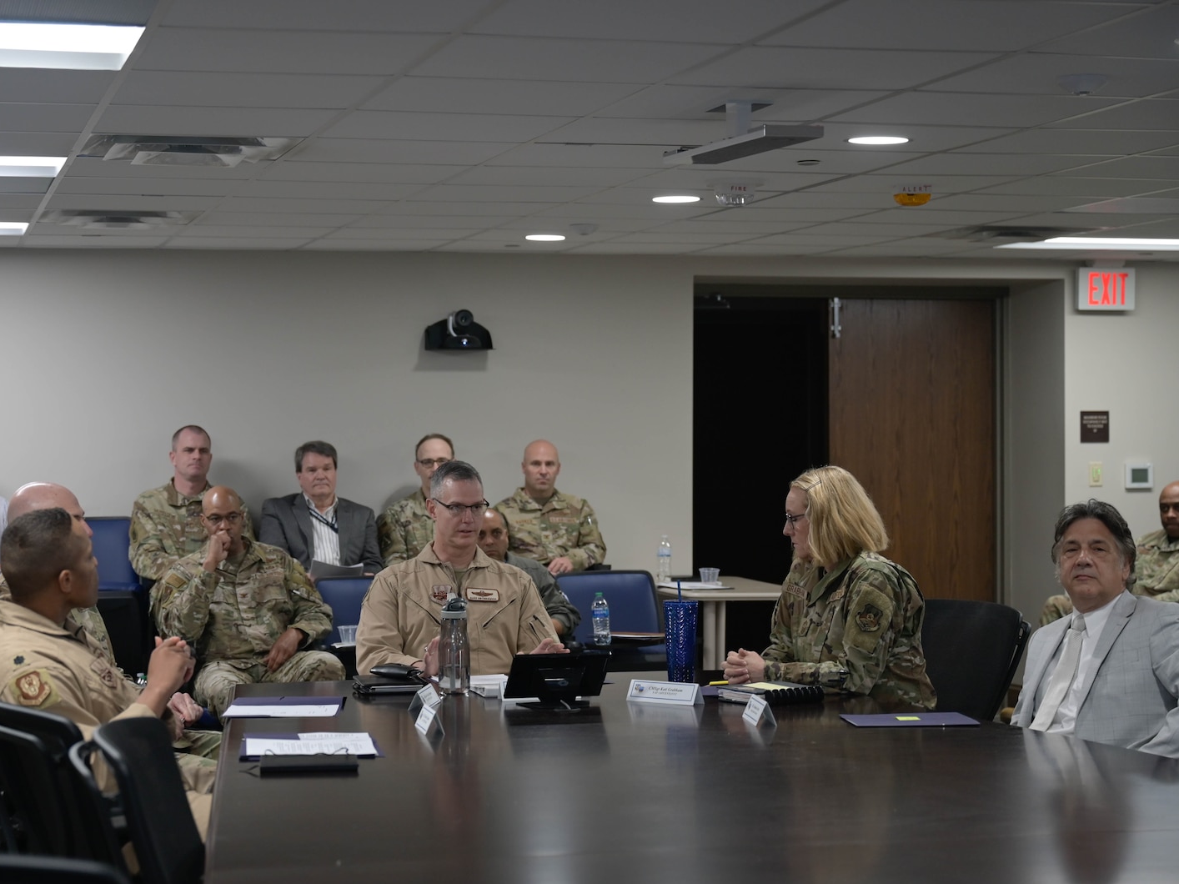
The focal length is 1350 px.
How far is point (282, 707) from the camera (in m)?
3.46
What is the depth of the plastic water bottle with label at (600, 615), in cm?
659.4
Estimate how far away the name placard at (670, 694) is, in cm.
361.9
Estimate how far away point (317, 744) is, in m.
2.90
